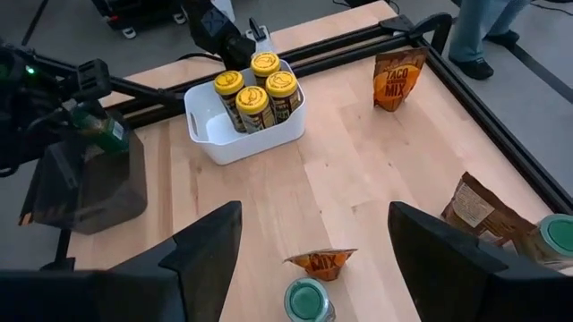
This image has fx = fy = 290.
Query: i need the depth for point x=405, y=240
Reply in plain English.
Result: Relative to the camera, point x=405, y=240 sits at a depth of 9.3 centimetres.
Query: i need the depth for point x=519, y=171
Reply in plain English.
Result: Relative to the camera, point x=519, y=171 sits at a depth of 42.6 centimetres.
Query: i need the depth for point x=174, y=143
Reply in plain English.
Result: Relative to the camera, point x=174, y=143 sits at a depth of 57.2 centimetres.
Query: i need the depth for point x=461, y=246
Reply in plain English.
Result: Relative to the camera, point x=461, y=246 sits at a depth of 7.0 centimetres.
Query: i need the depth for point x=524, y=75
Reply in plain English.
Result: Relative to the camera, point x=524, y=75 sits at a depth of 158.7 centimetres.
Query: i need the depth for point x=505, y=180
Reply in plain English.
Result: Relative to the camera, point x=505, y=180 sits at a depth of 42.6 centimetres.
